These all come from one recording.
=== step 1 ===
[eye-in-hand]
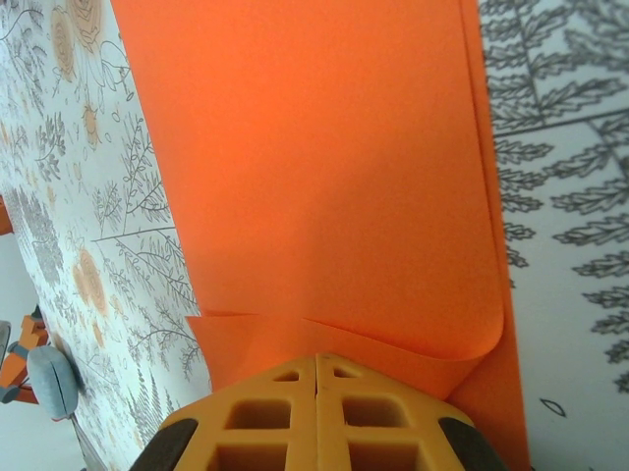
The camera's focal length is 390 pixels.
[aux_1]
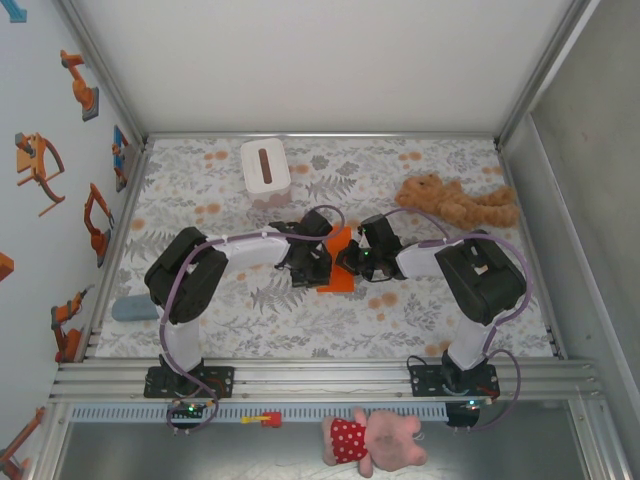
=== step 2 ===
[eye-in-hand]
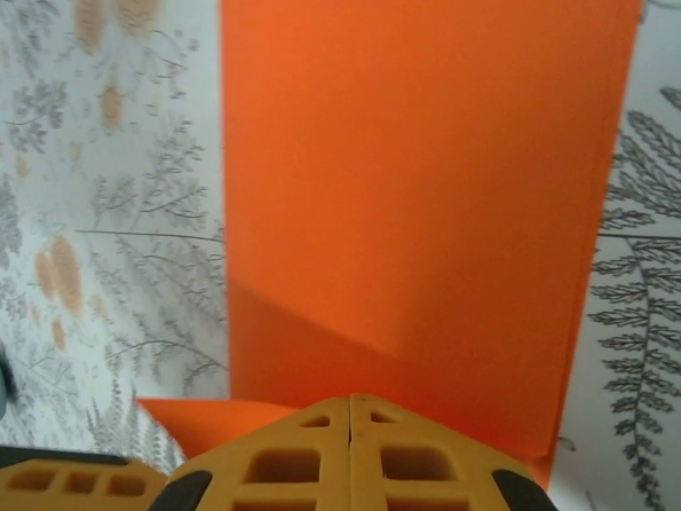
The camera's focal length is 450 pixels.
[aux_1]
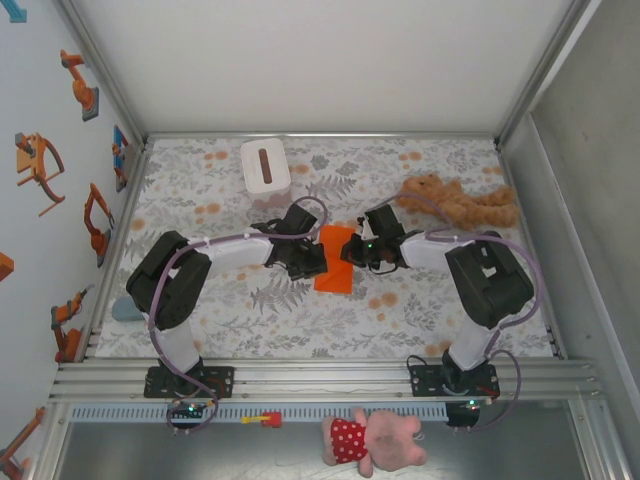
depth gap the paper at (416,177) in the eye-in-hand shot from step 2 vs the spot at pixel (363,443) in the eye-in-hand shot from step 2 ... 23 mm
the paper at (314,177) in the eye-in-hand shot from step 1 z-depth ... 79 mm
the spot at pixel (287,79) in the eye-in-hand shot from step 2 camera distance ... 114 mm
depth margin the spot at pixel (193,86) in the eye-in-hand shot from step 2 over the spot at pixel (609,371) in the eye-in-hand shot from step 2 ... 65 mm
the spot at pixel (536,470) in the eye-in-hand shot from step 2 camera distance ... 88 mm
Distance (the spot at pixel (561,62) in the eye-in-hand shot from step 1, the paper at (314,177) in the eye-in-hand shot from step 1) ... 45 mm
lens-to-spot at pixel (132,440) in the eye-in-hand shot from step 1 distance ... 293 mm
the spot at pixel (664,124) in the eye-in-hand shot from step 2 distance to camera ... 65 mm
